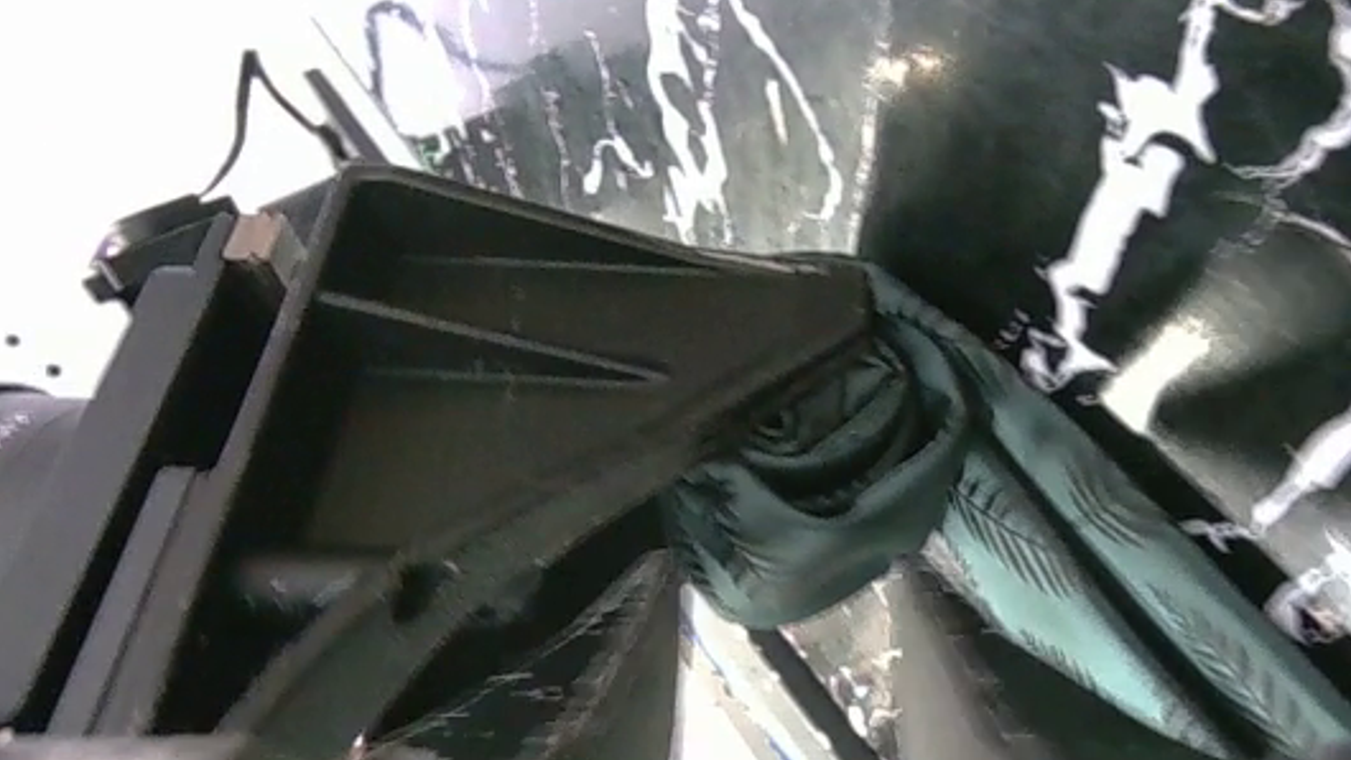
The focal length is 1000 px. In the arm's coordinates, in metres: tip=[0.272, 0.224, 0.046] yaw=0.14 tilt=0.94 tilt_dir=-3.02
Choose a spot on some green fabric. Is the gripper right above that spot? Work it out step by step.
Green fabric: pixel (929, 442)
Spot straight below the gripper: (908, 497)
Error right in the picture ≈ -0.003 m
Error up in the picture ≈ 0.006 m
Picture right, in the arm's axes = (cos(yaw), sin(yaw)) = (cos(0.14), sin(0.14)) = (0.990, 0.140)
Picture up, in the arm's axes = (-sin(yaw), cos(yaw)) = (-0.140, 0.990)
Move = error right * picture right + error up * picture up = -0.003 * (0.990, 0.140) + 0.006 * (-0.140, 0.990) = (-0.004, 0.006) m
New position = tip + move = (0.272, 0.224) + (-0.004, 0.006) = (0.268, 0.230) m
Length of the move = sqrt((-0.004)^2 + 0.006^2) = 0.007 m
Lined up (within 0.02 m)? 0.007 < 0.02, so yes
